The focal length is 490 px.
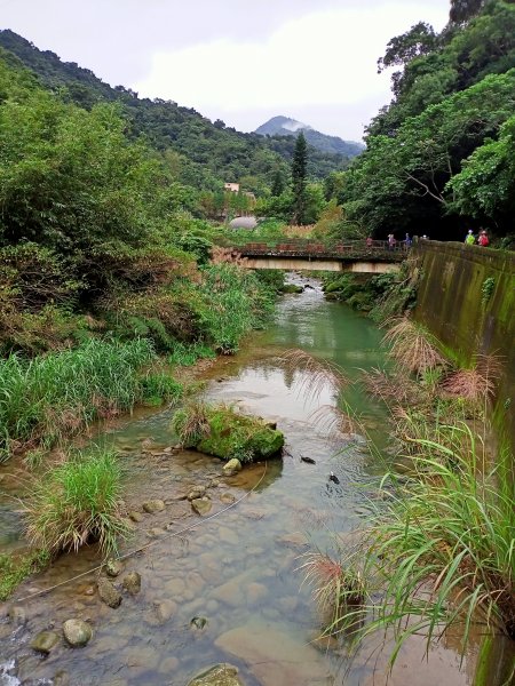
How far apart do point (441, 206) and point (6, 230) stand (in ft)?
71.9

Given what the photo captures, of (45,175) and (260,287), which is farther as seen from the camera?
(260,287)

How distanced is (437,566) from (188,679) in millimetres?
2376

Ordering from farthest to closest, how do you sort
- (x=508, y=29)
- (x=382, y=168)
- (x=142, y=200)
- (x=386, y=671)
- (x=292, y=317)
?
(x=508, y=29) > (x=382, y=168) > (x=292, y=317) > (x=142, y=200) > (x=386, y=671)

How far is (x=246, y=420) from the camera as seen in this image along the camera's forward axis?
7891 mm

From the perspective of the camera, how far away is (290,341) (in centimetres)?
1652

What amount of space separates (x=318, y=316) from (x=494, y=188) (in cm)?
918

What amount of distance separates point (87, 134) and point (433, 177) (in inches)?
674

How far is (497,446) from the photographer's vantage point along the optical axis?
711cm

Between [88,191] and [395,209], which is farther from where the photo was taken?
[395,209]

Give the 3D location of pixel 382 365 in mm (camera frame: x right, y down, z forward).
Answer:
(3324, 592, 13125)

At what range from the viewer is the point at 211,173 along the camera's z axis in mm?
75750

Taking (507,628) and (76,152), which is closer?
(507,628)

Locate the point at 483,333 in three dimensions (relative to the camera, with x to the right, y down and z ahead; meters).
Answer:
(4.54, -0.20, 9.93)

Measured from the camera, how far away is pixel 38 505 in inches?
217

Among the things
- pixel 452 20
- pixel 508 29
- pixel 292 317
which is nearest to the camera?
pixel 292 317

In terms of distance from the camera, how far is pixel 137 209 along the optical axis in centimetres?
1402

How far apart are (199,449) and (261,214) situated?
49223 millimetres

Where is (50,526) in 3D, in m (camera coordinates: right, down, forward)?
(-2.14, 1.91, 5.14)

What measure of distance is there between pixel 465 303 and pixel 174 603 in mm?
10084

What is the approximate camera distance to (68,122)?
12.7 metres

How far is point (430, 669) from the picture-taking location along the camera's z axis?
388 centimetres

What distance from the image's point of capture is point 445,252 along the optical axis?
15.7 metres
